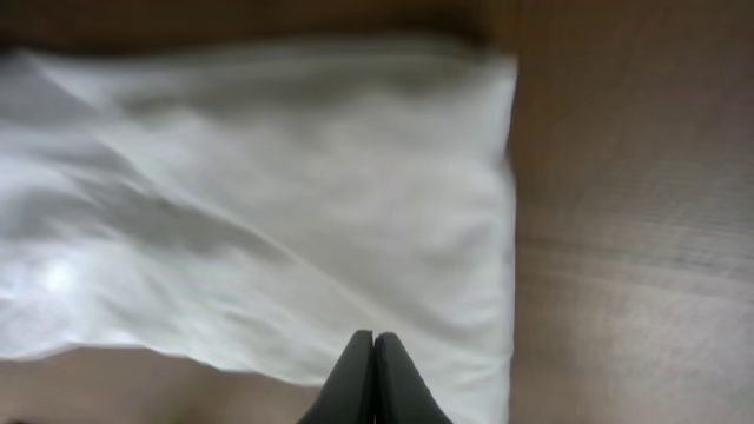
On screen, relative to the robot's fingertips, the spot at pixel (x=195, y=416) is lower.
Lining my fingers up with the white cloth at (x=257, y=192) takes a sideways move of 6 cm to the left.
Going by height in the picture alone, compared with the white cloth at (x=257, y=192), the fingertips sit lower.
